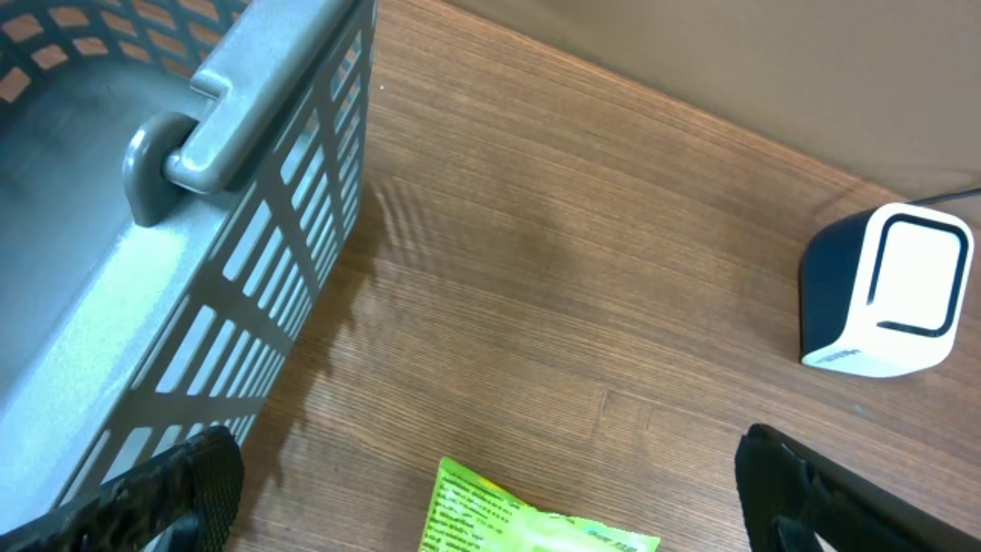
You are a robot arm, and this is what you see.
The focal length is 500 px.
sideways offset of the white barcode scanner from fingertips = right 286 mm
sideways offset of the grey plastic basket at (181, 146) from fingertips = left 74 mm
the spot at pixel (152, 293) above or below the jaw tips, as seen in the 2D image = above
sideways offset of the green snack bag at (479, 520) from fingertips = left 8 mm
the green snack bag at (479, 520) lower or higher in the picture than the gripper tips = lower
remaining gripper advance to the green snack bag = 140 mm
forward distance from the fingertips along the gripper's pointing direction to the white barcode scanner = 257 mm
